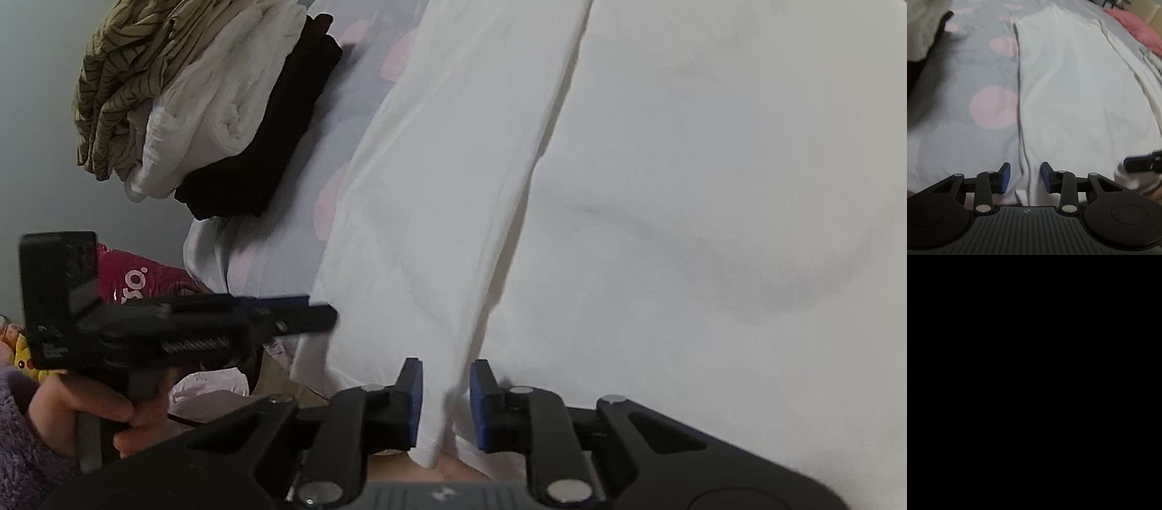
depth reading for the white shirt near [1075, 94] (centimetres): 24
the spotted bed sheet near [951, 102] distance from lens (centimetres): 18
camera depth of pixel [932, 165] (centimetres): 14
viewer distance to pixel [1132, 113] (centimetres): 27
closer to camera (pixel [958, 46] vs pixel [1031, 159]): pixel [1031, 159]
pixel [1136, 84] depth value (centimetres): 35
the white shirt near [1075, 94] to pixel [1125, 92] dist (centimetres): 16
